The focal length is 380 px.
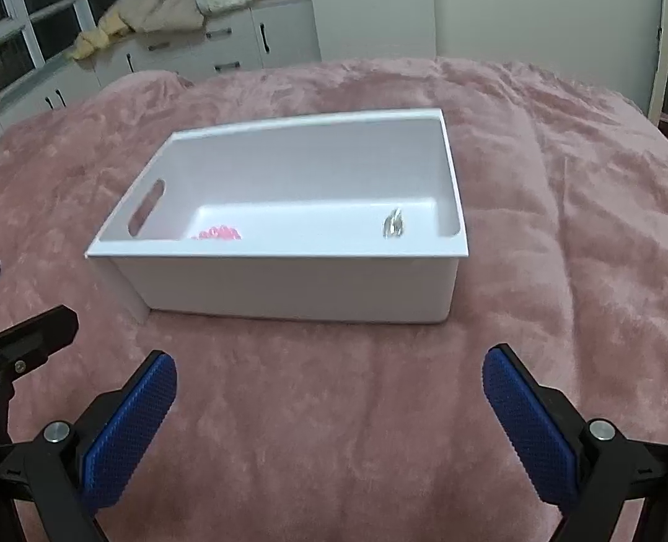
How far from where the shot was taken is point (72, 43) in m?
1.97

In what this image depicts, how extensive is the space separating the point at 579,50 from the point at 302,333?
1308 mm

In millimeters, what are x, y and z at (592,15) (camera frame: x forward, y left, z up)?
(811, -852, 806)

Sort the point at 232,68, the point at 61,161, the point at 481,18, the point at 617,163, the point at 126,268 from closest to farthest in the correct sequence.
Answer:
1. the point at 126,268
2. the point at 617,163
3. the point at 61,161
4. the point at 481,18
5. the point at 232,68

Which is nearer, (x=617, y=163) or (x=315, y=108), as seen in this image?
(x=617, y=163)

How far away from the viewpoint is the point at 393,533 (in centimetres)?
19.4

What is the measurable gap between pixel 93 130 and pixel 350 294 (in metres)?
0.60

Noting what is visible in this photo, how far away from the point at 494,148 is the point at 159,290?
0.39 meters

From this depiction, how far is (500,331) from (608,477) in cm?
22.8

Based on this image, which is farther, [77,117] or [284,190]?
[77,117]

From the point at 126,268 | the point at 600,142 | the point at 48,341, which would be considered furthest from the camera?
the point at 600,142

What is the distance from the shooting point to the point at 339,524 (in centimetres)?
20.4

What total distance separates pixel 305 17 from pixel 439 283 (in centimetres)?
147.6

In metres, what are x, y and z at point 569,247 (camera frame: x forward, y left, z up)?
(0.305, -0.217, 0.018)

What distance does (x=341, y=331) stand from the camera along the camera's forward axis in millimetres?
304

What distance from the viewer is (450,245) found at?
217 millimetres

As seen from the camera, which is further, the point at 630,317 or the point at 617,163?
the point at 617,163

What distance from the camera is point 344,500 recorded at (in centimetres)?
21.6

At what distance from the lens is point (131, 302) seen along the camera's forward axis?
1.077 feet

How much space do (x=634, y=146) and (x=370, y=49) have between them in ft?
3.13

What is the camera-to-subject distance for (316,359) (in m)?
0.29

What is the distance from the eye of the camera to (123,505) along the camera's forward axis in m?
0.22

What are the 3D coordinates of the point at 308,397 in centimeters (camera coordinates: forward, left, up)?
(27.0, 1.9, -9.4)
